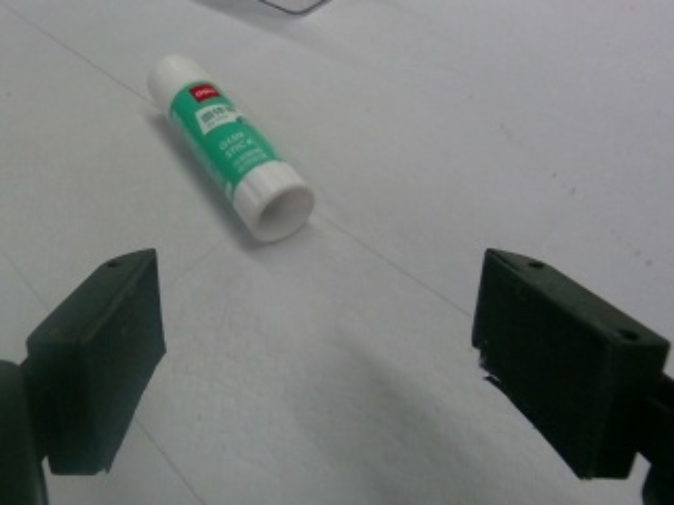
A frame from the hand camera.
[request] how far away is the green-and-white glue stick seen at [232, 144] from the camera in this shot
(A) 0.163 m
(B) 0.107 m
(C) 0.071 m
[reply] (A)
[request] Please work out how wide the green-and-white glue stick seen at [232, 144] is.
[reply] 0.023 m
